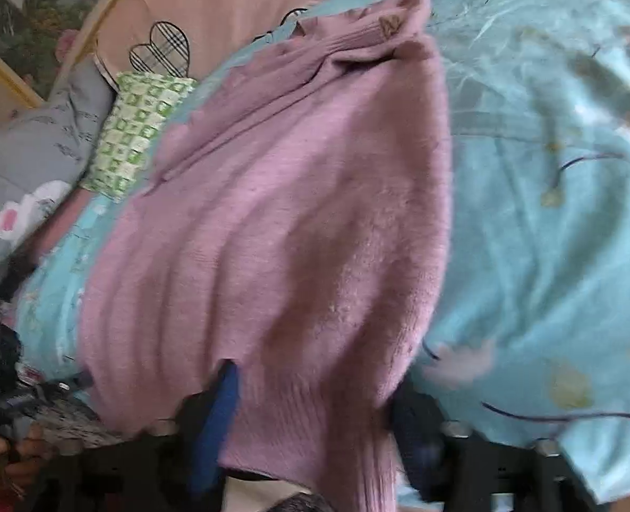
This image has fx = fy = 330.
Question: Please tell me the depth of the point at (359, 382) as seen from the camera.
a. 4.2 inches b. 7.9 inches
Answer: a. 4.2 inches

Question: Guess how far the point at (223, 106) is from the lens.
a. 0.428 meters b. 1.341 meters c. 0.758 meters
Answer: a. 0.428 meters

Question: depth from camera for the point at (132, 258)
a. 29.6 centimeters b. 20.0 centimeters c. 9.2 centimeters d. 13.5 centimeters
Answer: a. 29.6 centimeters

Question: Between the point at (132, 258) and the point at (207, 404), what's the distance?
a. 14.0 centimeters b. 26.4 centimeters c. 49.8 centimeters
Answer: b. 26.4 centimeters

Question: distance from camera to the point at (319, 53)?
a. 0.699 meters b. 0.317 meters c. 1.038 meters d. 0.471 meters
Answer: b. 0.317 meters

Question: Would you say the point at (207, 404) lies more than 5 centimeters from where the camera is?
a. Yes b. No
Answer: a. Yes

